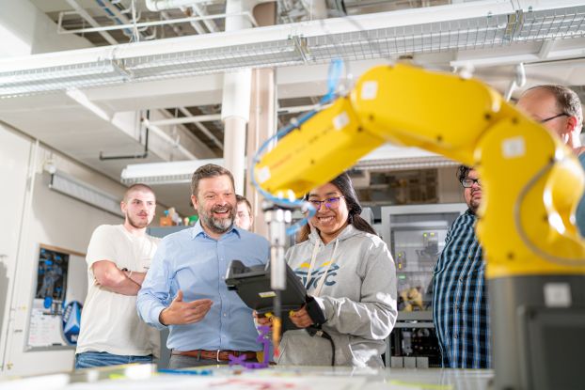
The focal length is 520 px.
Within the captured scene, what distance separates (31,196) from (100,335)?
3.28m

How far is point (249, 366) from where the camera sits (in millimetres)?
1434

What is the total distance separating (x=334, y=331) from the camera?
1750mm

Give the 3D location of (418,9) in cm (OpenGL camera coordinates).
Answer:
(69, 101, -281)

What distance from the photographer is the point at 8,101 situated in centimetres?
460

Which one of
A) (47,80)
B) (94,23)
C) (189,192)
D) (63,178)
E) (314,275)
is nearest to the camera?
(314,275)

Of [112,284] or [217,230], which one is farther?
[112,284]

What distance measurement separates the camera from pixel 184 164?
5.27 metres

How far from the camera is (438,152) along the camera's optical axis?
41.6 inches

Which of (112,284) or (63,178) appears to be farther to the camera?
(63,178)

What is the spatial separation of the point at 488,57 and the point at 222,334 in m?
2.88

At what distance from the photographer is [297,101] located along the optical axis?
21.8 ft

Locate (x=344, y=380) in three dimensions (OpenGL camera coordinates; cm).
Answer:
(11, -39, -110)

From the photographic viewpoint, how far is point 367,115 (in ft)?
3.30

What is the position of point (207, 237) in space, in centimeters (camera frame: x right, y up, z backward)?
(-39, -19, -234)

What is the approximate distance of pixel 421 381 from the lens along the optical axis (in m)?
1.09

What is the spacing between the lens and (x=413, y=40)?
2.96 meters

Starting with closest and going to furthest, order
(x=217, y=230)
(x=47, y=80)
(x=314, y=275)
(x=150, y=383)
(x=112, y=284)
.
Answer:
(x=150, y=383)
(x=314, y=275)
(x=217, y=230)
(x=112, y=284)
(x=47, y=80)

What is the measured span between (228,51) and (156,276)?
1.56 meters

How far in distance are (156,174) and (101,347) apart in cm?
267

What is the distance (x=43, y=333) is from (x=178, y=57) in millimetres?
3877

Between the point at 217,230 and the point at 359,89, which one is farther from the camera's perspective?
the point at 217,230

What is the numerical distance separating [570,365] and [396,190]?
27.7ft
